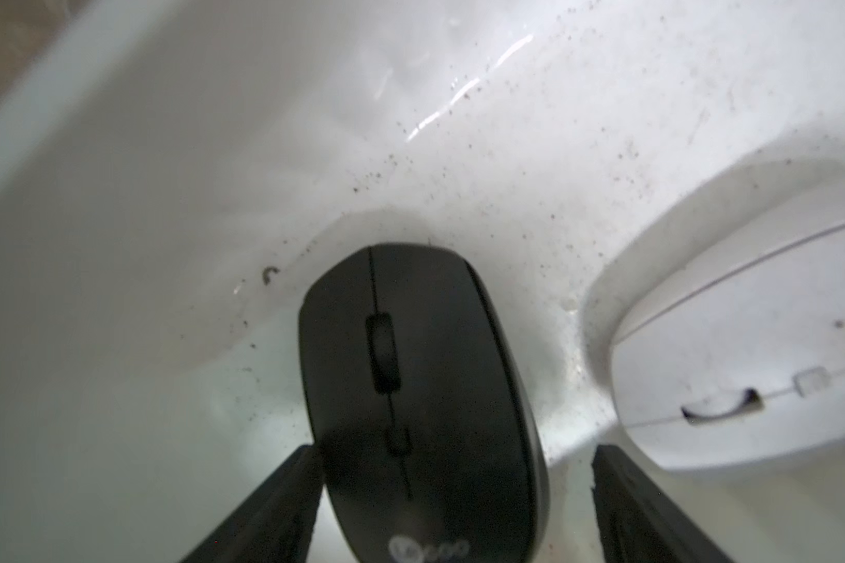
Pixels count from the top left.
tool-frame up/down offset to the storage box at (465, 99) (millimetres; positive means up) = 83
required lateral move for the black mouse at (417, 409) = left
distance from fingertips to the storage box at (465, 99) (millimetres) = 91
